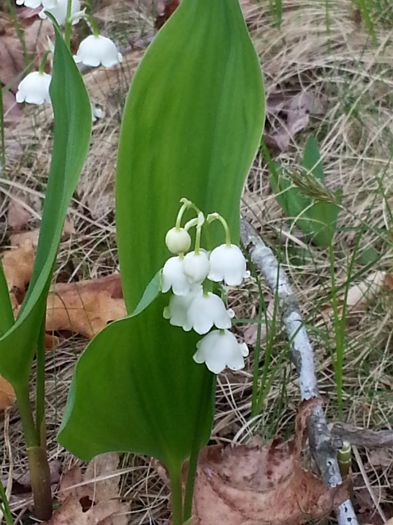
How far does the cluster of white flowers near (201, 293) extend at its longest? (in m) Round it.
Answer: About 0.03 m.
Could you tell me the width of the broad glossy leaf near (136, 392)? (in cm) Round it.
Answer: About 3 cm.
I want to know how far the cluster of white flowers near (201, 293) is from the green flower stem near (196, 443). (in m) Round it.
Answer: About 0.03 m.
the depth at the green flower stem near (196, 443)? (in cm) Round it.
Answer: About 18 cm.
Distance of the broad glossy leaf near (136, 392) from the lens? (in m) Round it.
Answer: About 0.18 m.
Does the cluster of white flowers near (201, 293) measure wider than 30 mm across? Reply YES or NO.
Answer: NO.
